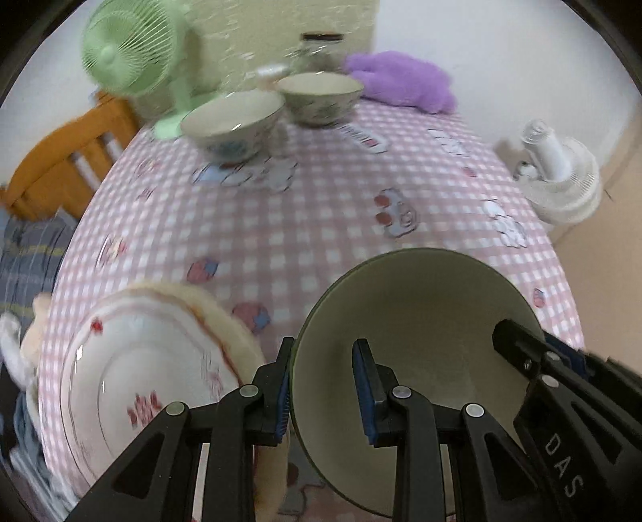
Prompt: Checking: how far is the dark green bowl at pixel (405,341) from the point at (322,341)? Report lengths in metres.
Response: 0.052 metres

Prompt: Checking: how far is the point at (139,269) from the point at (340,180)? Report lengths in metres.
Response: 0.237 metres

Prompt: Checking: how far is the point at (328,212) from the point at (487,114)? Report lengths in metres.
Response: 0.614 metres

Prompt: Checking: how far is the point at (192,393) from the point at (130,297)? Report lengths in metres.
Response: 0.078 metres

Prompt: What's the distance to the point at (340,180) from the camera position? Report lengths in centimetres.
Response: 25.8 centimetres

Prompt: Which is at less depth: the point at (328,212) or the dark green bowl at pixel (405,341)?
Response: the dark green bowl at pixel (405,341)

